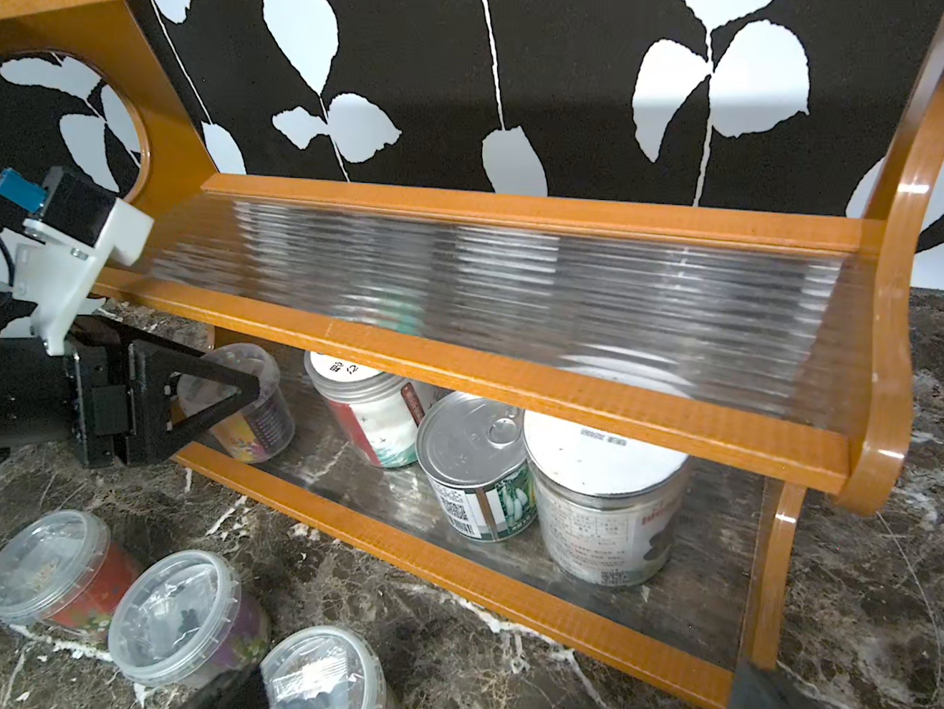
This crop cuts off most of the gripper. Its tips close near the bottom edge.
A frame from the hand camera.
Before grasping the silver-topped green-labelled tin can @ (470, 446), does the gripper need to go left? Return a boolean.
true
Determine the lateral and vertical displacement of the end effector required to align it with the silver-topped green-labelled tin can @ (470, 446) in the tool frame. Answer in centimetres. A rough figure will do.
left: 1 cm, then down: 6 cm
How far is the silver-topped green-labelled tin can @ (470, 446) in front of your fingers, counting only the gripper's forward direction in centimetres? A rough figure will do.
19 cm
